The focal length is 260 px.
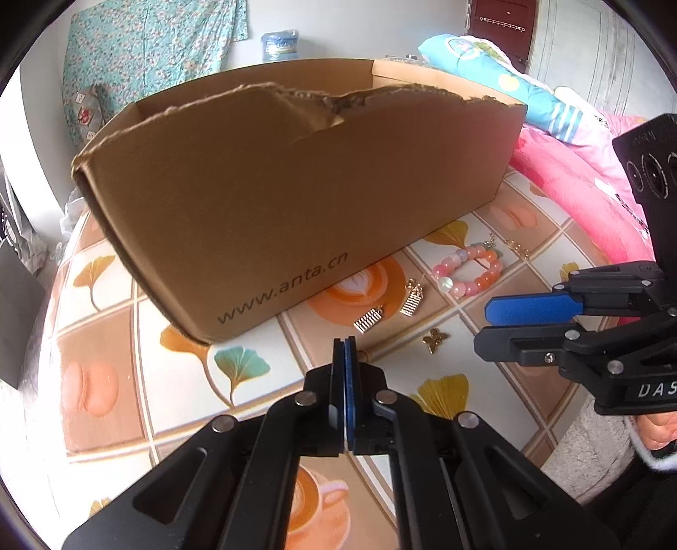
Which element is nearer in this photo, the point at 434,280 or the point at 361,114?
the point at 361,114

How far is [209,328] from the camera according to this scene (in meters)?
0.116

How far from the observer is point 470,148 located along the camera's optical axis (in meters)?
0.139

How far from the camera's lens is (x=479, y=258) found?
0.181 meters

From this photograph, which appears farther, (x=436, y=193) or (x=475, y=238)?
(x=475, y=238)

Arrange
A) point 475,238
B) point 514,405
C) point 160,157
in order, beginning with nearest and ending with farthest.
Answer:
point 160,157 < point 514,405 < point 475,238

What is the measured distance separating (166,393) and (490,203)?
12.45 inches

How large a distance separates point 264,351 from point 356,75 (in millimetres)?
340

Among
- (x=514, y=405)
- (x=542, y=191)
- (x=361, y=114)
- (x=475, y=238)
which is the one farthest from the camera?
(x=542, y=191)

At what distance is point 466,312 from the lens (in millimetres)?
151

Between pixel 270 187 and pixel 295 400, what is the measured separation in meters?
0.073

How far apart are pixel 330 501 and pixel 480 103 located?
224mm

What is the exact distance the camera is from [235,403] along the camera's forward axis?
11.3 cm

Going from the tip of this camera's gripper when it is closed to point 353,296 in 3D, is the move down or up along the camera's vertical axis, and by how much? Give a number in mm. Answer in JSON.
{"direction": "up", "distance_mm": 28}

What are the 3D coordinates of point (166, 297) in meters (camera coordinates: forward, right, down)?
(0.088, -0.069, 0.005)

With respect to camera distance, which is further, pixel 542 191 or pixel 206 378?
pixel 542 191

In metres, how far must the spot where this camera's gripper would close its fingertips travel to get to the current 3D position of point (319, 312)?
0.029

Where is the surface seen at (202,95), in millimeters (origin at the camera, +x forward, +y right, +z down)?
(184, -139, -192)

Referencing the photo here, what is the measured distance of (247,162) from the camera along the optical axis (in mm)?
71

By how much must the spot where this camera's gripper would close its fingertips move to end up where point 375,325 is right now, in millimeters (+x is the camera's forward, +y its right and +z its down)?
(14, 21, -12)

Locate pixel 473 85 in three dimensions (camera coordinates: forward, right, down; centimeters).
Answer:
(17.7, 13.5, -20.0)

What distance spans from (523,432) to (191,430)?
7.02 inches

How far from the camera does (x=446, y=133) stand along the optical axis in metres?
0.114

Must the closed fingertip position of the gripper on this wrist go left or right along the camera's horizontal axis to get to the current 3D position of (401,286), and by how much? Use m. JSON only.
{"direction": "right", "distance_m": 0.039}

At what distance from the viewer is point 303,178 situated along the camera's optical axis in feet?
0.293

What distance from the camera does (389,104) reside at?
8.2cm

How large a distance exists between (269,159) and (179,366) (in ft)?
0.387
